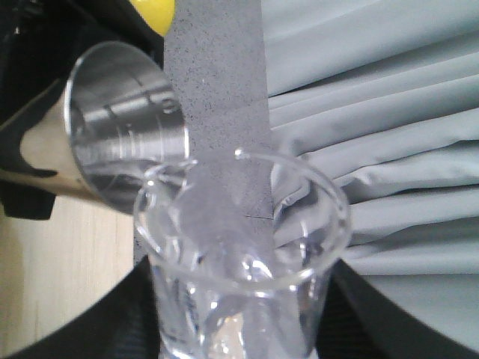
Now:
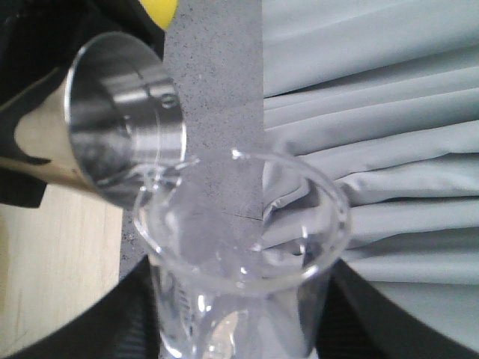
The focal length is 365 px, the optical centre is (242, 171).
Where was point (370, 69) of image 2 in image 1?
[373, 62]
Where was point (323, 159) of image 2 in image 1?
[331, 155]
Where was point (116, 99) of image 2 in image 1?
[116, 107]
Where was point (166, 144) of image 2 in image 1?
[170, 149]
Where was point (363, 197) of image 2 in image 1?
[374, 190]
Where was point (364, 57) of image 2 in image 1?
[367, 50]
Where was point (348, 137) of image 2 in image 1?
[355, 131]
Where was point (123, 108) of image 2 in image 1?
[124, 115]
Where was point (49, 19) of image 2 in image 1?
[47, 37]
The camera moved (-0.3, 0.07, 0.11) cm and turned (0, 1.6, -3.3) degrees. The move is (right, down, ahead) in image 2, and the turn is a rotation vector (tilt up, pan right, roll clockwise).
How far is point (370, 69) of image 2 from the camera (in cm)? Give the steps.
In image 1: (373, 62)
Lens distortion: small
Corrected for the turn = (373, 62) rotated by (0, -1.6, 3.3) degrees = (368, 70)
Shift in x = 368 − 370 = -2 px, too small to triangulate
Depth ≈ 56.2 cm
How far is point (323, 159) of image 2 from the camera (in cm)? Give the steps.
In image 1: (331, 155)
Lens distortion: small
Corrected for the turn = (331, 155) rotated by (0, -1.6, 3.3) degrees = (321, 160)
Shift in x = 321 − 323 = -2 px, too small to triangulate
Depth ≈ 54.1 cm
